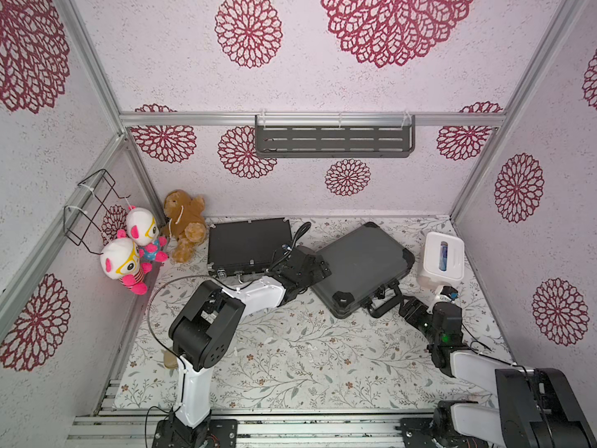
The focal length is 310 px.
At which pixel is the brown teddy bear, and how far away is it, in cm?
(186, 226), 100.4 cm
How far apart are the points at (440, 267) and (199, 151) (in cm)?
89.8
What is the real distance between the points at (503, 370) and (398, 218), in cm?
84.5
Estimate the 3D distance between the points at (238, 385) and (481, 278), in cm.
91.9
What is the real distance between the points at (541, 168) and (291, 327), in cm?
84.1
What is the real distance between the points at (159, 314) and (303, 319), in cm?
45.7
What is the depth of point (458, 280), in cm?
96.2
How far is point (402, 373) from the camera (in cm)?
85.6
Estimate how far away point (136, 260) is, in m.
0.903
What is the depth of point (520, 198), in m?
0.931
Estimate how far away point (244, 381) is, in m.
0.843
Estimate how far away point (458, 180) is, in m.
1.153
